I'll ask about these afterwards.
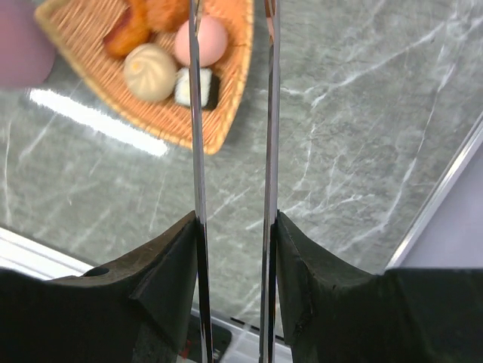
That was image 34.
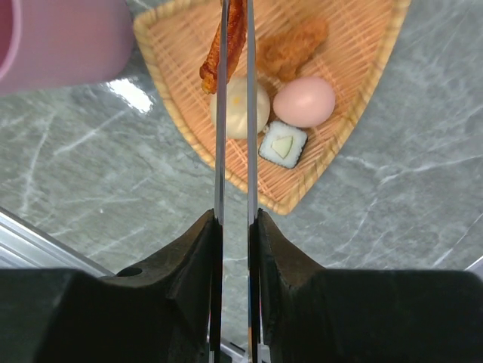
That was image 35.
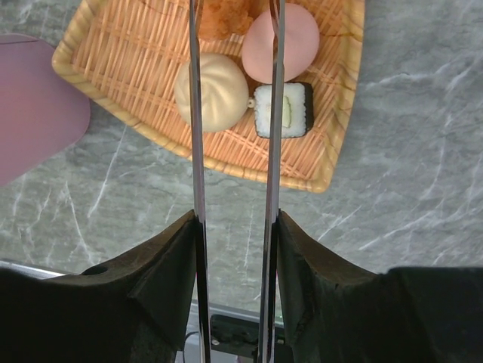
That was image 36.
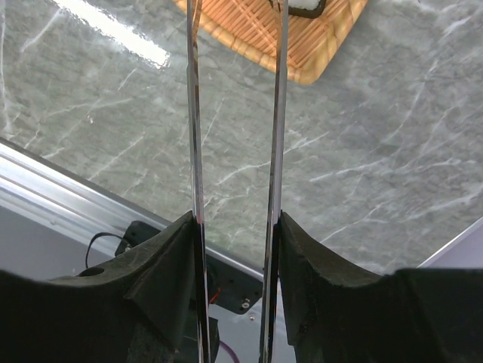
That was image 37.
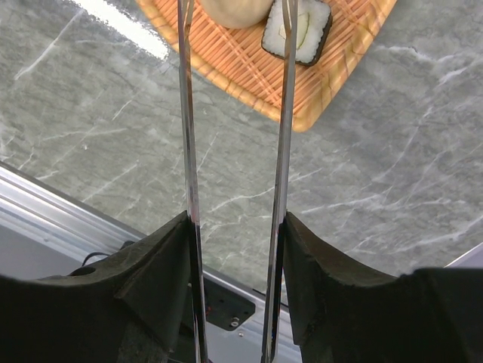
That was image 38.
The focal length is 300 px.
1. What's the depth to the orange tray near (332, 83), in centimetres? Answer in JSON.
{"estimate_cm": 22.1}
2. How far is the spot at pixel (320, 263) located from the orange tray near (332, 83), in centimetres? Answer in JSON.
{"estimate_cm": 17.4}
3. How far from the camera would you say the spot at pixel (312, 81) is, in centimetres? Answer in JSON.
{"estimate_cm": 23.1}
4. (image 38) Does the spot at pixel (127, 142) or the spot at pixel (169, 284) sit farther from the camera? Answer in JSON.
{"estimate": "spot at pixel (127, 142)"}
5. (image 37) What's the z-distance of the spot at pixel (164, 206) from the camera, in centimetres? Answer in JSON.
{"estimate_cm": 35.5}
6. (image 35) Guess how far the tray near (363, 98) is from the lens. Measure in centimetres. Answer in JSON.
{"estimate_cm": 27.4}
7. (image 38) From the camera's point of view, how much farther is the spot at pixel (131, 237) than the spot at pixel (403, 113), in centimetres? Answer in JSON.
{"estimate_cm": 10.4}
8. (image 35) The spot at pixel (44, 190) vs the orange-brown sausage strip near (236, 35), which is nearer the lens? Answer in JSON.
{"estimate": "orange-brown sausage strip near (236, 35)"}
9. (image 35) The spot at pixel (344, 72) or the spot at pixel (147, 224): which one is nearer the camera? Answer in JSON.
{"estimate": "spot at pixel (344, 72)"}
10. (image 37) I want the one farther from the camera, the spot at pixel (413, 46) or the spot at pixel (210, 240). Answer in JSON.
{"estimate": "spot at pixel (210, 240)"}
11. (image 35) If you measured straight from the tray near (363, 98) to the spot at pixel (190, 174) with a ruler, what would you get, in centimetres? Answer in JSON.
{"estimate_cm": 20.1}
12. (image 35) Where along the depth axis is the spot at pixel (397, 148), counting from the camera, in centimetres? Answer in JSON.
{"estimate_cm": 33.4}
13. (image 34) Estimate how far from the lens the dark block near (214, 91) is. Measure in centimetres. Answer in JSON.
{"estimate_cm": 31.8}
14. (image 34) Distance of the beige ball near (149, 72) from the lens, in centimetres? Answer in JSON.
{"estimate_cm": 30.1}
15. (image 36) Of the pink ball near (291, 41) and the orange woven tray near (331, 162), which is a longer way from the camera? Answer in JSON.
{"estimate": "orange woven tray"}
